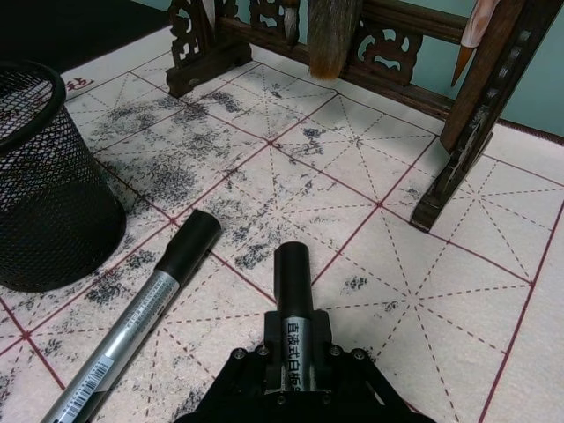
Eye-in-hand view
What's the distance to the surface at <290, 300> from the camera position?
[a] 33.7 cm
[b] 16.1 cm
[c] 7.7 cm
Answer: [b] 16.1 cm
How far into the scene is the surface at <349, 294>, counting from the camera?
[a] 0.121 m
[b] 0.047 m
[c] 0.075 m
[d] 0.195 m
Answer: [d] 0.195 m
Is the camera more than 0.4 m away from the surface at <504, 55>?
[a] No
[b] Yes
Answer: [a] No
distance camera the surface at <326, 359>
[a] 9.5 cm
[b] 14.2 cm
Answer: [b] 14.2 cm
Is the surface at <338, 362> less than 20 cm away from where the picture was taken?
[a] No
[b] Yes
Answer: [b] Yes
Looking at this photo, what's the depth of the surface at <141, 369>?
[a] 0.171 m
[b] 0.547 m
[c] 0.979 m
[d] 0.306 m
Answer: [a] 0.171 m
